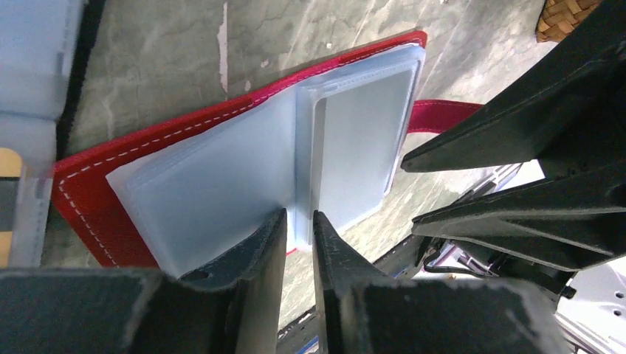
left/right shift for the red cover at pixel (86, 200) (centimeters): left 5
